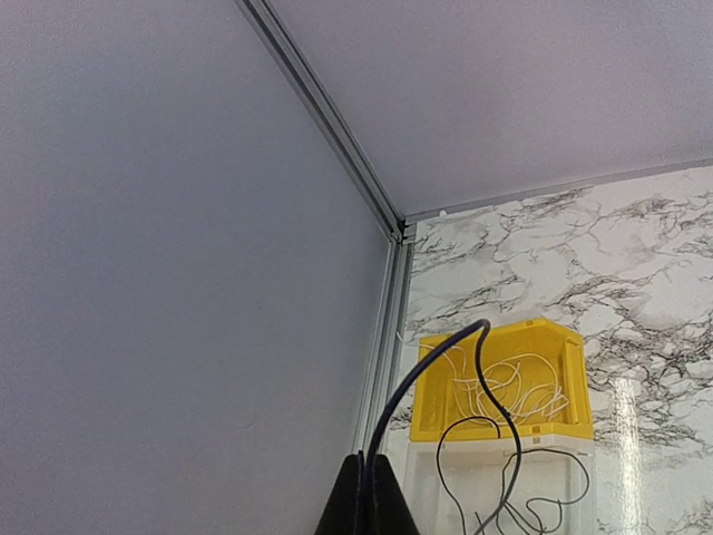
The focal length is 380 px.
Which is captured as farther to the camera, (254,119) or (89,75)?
(254,119)

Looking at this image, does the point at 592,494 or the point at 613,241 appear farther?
the point at 613,241

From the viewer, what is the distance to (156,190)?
0.29 meters

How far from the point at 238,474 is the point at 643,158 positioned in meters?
0.72

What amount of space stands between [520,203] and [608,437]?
0.39m

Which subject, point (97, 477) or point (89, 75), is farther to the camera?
point (89, 75)

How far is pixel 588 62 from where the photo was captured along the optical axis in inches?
15.67

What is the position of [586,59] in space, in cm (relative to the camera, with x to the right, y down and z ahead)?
(30.6, -29.5, 39.6)

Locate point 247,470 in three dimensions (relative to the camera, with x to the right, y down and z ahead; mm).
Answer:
(-115, 195, 329)

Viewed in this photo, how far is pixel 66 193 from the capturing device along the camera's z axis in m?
0.22

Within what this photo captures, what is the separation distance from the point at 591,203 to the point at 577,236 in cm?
7.3

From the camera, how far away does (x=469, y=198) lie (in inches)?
25.10

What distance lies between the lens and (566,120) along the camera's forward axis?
478 millimetres

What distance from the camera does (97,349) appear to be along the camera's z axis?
22.7cm

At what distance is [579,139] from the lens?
495 millimetres

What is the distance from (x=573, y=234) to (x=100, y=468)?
60.5cm

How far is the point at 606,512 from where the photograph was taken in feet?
0.87

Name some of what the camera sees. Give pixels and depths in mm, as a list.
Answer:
- white tray (421,490): 317 mm
